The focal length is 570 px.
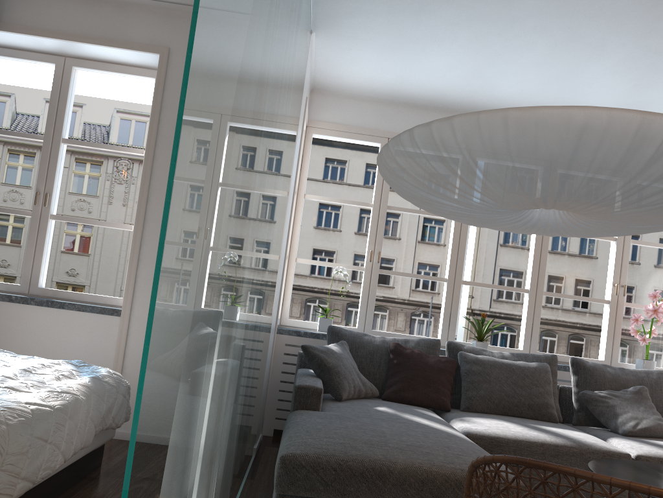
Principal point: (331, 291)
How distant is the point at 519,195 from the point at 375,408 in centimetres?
170

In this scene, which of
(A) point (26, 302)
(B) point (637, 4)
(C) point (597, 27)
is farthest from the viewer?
(A) point (26, 302)

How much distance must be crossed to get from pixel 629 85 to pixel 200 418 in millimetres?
3910

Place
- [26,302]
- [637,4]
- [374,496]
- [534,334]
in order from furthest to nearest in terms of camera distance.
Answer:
[534,334], [26,302], [637,4], [374,496]

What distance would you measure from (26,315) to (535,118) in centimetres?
325

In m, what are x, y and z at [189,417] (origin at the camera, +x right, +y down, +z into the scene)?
(-0.31, 0.27, 1.23)

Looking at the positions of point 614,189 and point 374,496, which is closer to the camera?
point 614,189

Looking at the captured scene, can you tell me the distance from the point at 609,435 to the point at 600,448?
0.48 metres

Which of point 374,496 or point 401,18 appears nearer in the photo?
point 374,496

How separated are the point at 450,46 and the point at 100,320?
2.88m

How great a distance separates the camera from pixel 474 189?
2.11 m

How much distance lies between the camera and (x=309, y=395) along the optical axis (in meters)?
3.07

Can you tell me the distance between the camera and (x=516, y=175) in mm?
1937

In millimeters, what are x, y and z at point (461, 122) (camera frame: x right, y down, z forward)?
(425, -551, 1866)

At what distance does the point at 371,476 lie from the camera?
2.13m

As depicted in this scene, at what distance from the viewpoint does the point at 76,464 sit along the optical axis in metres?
2.65

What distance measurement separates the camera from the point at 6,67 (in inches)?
1186

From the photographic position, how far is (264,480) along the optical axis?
3.14 meters

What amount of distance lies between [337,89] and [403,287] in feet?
180

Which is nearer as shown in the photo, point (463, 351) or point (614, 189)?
point (614, 189)

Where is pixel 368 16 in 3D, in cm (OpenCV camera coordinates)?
(23, -168, 351)

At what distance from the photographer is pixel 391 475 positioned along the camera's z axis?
2138mm

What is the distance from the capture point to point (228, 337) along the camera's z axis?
66.8 inches
